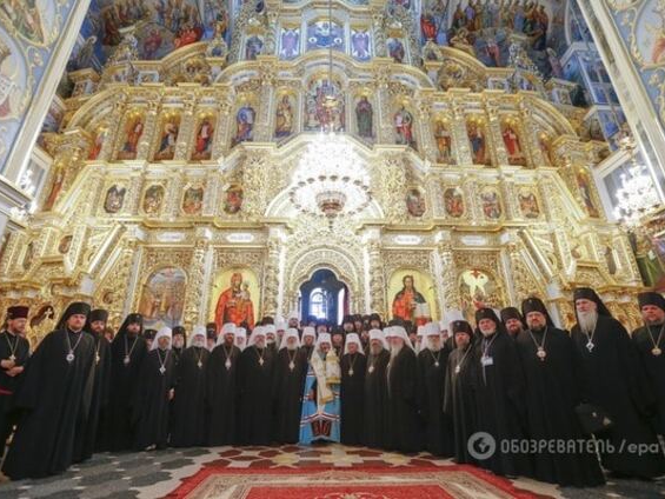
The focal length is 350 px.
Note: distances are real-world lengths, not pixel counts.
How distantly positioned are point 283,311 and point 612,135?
48.1 feet

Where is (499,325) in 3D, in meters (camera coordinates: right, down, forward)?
(1.96, 0.89, 4.18)

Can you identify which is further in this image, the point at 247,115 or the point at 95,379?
the point at 247,115

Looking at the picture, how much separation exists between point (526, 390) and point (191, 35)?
1998 cm

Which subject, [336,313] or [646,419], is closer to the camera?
[646,419]

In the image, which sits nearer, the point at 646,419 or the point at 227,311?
the point at 646,419

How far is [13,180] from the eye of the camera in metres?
4.26

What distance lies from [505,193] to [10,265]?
54.8ft

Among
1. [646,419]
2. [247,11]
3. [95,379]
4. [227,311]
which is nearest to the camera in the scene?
[646,419]

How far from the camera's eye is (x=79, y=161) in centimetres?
1286

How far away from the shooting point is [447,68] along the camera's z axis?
16207 mm

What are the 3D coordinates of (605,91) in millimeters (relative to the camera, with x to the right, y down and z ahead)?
(11458, -6655, 15034)

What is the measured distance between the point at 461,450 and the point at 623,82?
19.9 ft

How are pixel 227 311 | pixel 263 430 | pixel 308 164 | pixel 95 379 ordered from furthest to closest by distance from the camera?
pixel 227 311, pixel 308 164, pixel 263 430, pixel 95 379

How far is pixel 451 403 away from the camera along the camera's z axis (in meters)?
4.60

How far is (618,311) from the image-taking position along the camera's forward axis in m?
11.2

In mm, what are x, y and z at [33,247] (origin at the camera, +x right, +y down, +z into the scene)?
(-9638, -57, 11031)

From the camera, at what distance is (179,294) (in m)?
10.7

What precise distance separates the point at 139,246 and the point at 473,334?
10.4 meters

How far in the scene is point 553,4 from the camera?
57.3ft

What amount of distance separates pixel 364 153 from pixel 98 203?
9527 mm

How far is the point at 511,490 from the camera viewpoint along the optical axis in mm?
3156

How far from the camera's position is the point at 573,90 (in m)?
16.6
